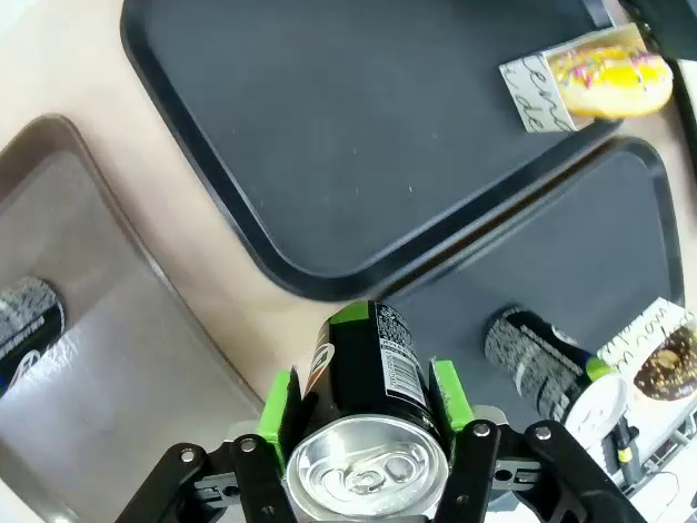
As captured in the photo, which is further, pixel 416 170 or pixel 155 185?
pixel 416 170

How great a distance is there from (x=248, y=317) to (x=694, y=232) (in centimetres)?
46.1

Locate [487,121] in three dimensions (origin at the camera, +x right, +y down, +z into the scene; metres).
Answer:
(0.095, -0.096, 0.255)

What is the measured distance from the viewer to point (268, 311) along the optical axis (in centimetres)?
26.0

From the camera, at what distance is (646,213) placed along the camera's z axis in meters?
0.30

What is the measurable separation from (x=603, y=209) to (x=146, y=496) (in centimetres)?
35.3

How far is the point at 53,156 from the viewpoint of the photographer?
0.676 ft

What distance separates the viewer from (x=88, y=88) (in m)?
0.20

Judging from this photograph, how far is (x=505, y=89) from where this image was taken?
0.25 meters

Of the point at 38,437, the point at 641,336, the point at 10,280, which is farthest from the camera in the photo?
the point at 641,336

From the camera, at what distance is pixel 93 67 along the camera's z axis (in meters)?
0.20

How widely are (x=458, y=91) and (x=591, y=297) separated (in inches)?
8.31

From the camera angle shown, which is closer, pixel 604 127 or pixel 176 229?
pixel 176 229

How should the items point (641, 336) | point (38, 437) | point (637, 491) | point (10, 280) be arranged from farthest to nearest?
1. point (637, 491)
2. point (641, 336)
3. point (38, 437)
4. point (10, 280)

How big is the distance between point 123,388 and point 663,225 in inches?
19.42

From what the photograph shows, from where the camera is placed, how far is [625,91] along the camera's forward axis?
177 millimetres

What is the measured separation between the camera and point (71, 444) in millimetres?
256

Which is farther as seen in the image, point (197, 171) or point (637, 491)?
point (637, 491)

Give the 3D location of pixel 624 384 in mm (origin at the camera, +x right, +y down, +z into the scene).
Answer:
(163, 72, 191)

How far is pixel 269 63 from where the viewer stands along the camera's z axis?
0.727 feet

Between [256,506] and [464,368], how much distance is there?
9.87 inches

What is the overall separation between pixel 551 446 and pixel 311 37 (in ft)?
0.79

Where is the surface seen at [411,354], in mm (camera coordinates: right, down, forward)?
(24, 34, 146)
